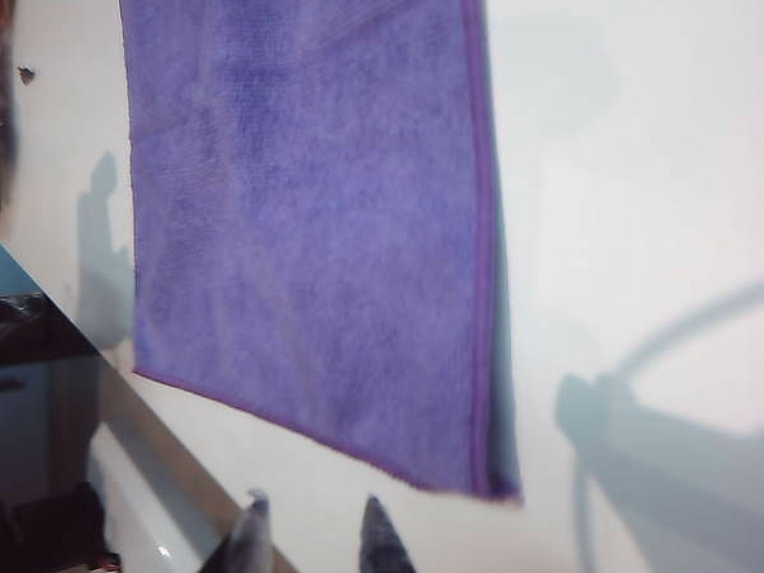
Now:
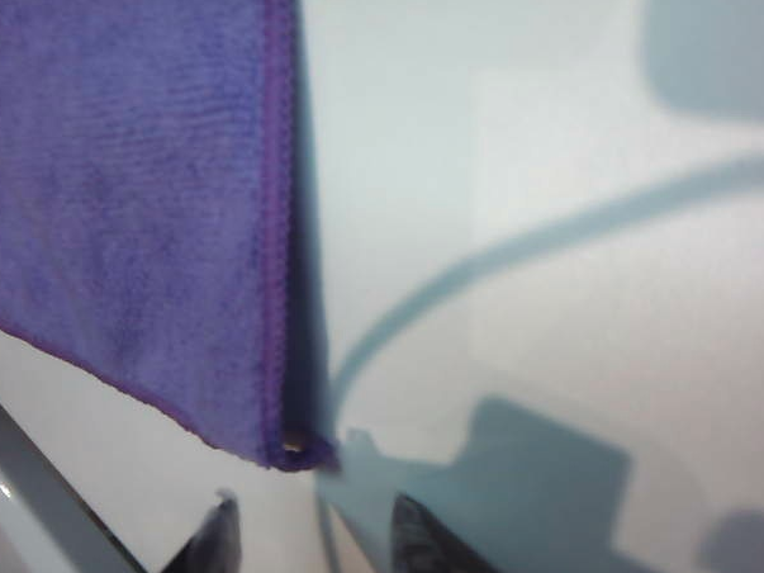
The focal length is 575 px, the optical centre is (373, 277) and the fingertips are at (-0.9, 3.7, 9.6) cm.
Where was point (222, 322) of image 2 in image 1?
[437, 389]
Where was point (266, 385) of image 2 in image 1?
[474, 434]
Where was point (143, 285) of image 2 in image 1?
[367, 366]
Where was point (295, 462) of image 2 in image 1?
[491, 495]
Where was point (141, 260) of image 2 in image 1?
[368, 348]
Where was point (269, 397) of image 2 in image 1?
[476, 442]
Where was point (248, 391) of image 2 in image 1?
[460, 438]
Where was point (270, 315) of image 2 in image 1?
[478, 383]
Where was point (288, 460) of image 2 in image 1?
[487, 493]
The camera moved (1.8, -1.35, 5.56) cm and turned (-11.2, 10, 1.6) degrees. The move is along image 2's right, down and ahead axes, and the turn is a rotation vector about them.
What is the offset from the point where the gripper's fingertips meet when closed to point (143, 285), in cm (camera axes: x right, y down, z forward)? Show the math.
Match in image 1: (367, 366)
Lens distortion: small
With the camera's turn undone = (367, 366) rotated by (11.2, -10, -1.6) degrees = (267, 255)
Parallax in x = 267 - 143 = 124 px
Pixels from centre = 267 - 373 = -106 px
Depth = (focal length * move right - pixels from centre * move ahead) / parallax = (575 * 1.8 - (-106) * 5.56) / 124 = (1035 - (-589.36)) / 124 = 1624.36 / 124 = 13.1 cm
Right of the camera = (x - centre x) * depth / focal length = (143 - 373) * 13.1 / 575 = -5.2 cm
Down from the camera = (y - centre y) * depth / focal length = (285 - 277) * 13.1 / 575 = 0.2 cm
From the fingertips = (right, down, depth) - fingertips = (-5.2, 0.2, 13.1) - (-0.9, 3.7, 9.6) = (-4.3, -3.5, 3.5) cm
If I closed now, would that point be between the fingertips? no
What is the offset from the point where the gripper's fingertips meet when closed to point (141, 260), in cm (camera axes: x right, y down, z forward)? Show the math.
Match in image 1: (368, 348)
Lens distortion: small
With the camera's turn undone = (368, 348) rotated by (11.2, -10, -1.6) degrees = (267, 237)
Parallax in x = 267 - 141 = 126 px
Pixels from centre = 267 - 373 = -106 px
Depth = (focal length * move right - pixels from centre * move ahead) / parallax = (575 * 1.8 - (-106) * 5.56) / 126 = (1035 - (-589.36)) / 126 = 1624.36 / 126 = 12.9 cm
Right of the camera = (x - centre x) * depth / focal length = (141 - 373) * 12.9 / 575 = -5.2 cm
Down from the camera = (y - centre y) * depth / focal length = (260 - 277) * 12.9 / 575 = -0.4 cm
From the fingertips = (right, down, depth) - fingertips = (-5.2, -0.4, 12.9) - (-0.9, 3.7, 9.6) = (-4.3, -4.1, 3.3) cm
If I closed now, would that point be between the fingertips? no
